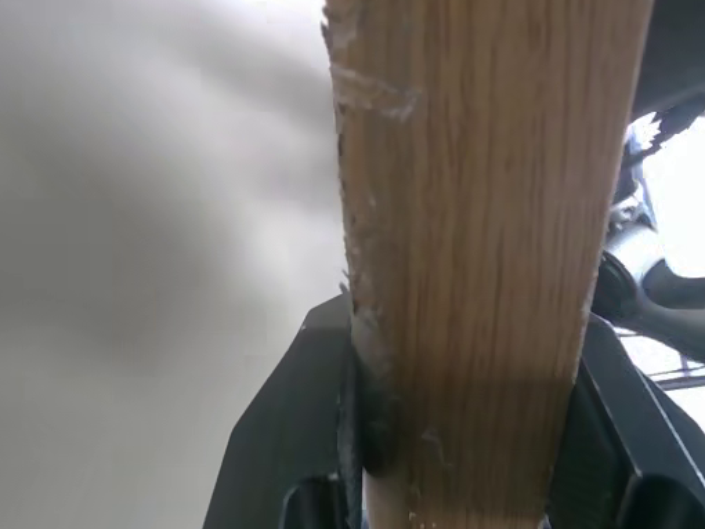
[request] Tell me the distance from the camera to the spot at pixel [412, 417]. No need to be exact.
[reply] In this image, the depth of the spot at pixel [412, 417] is roughly 7 cm.
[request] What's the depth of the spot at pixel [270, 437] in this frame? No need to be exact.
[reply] Along the camera's viewing axis, the spot at pixel [270, 437] is 6 cm out.
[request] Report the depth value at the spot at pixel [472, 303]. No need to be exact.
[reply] Along the camera's viewing axis, the spot at pixel [472, 303] is 6 cm out.
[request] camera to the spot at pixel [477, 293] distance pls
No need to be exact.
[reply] The spot at pixel [477, 293] appears at a camera distance of 6 cm.
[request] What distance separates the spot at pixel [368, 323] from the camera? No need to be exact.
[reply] The z-distance from the camera to the spot at pixel [368, 323] is 6 cm.
